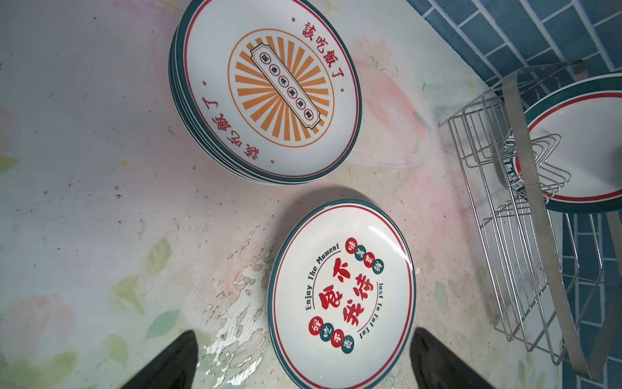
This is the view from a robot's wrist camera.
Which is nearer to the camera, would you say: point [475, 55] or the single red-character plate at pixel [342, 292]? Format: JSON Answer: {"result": "single red-character plate at pixel [342, 292]"}
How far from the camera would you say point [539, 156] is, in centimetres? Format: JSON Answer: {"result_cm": 37}
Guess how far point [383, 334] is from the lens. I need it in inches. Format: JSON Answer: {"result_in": 11}
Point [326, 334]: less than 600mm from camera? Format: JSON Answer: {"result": true}
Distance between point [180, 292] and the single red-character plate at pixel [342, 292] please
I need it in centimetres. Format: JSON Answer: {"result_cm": 17}
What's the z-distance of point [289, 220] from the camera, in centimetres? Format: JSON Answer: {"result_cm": 24}
